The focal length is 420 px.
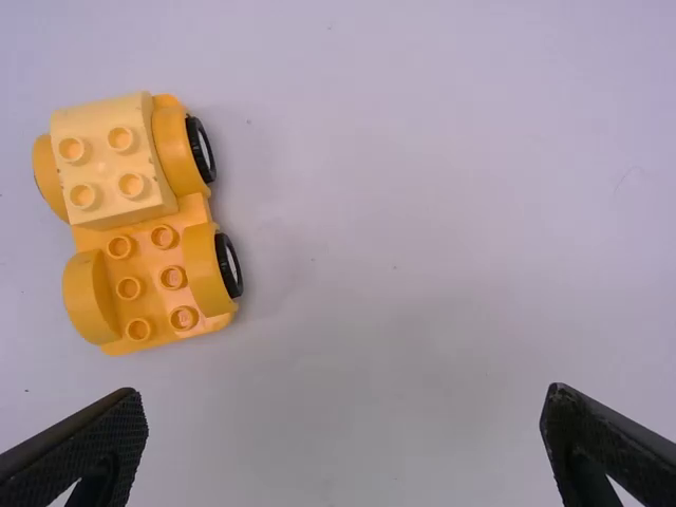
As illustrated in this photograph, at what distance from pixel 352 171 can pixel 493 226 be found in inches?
2.71

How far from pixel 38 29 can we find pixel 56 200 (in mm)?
90

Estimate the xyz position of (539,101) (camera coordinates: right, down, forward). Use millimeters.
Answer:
(93, -73, 192)

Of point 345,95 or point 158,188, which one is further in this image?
point 345,95

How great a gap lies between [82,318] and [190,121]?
81mm

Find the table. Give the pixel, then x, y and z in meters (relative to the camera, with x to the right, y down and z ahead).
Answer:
(423, 212), at (0.037, -0.020, 0.186)

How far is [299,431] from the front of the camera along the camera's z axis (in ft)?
0.585

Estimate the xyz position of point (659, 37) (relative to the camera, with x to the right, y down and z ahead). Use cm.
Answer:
(15.4, -10.7, 19.8)

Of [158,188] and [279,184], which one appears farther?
[279,184]

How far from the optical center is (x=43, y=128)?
17.6cm

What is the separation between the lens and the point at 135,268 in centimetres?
15.5

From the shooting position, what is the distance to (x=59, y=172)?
0.451ft

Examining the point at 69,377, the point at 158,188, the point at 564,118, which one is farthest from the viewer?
the point at 564,118

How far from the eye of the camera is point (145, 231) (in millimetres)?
155

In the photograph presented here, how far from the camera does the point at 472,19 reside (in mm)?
191

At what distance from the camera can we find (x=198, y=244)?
0.491 ft

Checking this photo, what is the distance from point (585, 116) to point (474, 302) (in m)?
0.103

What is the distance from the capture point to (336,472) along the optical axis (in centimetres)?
17.9
